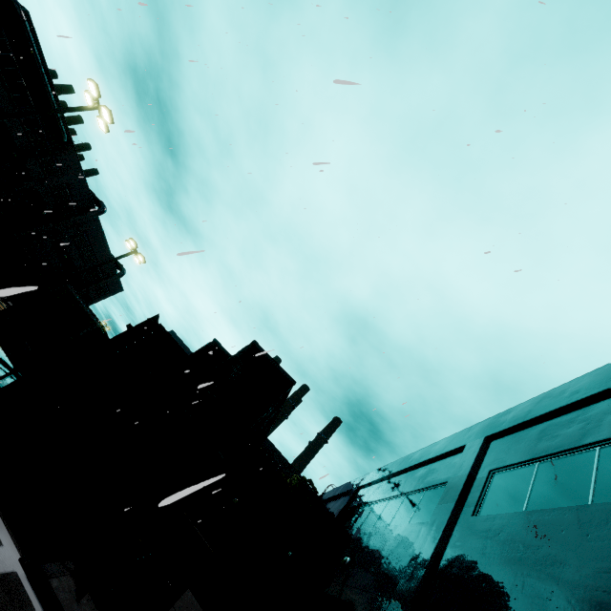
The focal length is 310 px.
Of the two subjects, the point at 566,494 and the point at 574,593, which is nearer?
the point at 574,593

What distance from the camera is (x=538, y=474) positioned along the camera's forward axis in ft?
23.1

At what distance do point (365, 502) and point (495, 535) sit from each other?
34.0ft

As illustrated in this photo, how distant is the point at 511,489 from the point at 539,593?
2904mm

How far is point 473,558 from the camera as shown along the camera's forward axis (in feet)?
21.5

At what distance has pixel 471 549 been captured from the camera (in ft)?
22.4

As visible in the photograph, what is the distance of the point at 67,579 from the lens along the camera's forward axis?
6910 mm

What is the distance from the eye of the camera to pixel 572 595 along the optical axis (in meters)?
4.43

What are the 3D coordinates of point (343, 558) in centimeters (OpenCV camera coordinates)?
(154, 1033, 1249)

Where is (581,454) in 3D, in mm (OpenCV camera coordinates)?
(5813, 3143, 6426)

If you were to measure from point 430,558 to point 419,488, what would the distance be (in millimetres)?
4296

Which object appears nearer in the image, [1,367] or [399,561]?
[399,561]

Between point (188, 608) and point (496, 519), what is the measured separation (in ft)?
62.8

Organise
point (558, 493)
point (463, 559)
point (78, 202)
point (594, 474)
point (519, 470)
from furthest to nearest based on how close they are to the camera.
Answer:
1. point (78, 202)
2. point (519, 470)
3. point (463, 559)
4. point (558, 493)
5. point (594, 474)

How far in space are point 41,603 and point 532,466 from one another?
11.0 metres

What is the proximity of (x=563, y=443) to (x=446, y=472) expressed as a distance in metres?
4.68

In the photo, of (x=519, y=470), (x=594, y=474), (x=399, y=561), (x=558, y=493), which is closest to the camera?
(x=594, y=474)

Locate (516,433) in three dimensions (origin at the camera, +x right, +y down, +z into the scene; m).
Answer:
(6.08, 3.69, 8.78)

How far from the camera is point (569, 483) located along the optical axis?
6.14m

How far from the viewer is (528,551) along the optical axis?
220 inches

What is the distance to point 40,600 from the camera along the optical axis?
6004 millimetres

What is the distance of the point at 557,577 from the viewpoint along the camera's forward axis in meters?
4.81

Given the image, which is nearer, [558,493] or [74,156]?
[558,493]
